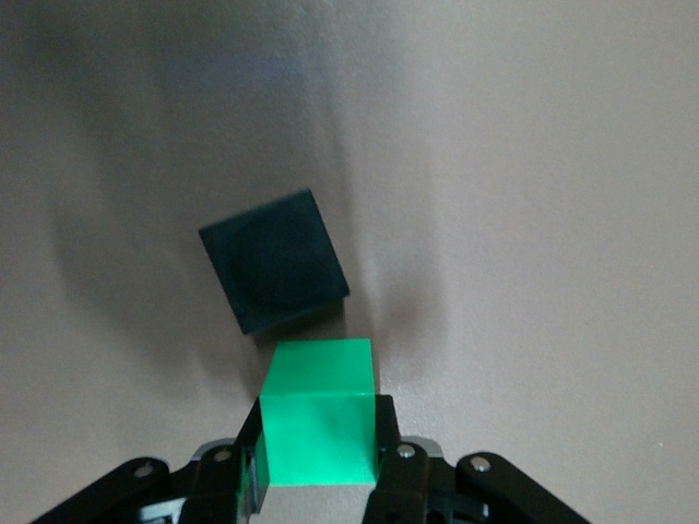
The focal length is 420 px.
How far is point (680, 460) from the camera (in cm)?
18.3
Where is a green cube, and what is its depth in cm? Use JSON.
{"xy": [319, 424], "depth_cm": 12.7}
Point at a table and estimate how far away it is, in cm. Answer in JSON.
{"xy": [546, 218], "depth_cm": 16.4}
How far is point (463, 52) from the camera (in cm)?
15.4
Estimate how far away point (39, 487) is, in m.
0.162
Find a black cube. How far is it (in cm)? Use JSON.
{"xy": [274, 261], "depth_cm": 12.6}
